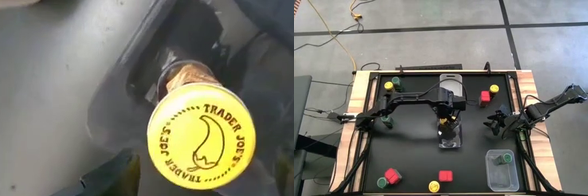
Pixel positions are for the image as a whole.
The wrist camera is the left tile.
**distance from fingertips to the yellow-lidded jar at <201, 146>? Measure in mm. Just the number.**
7

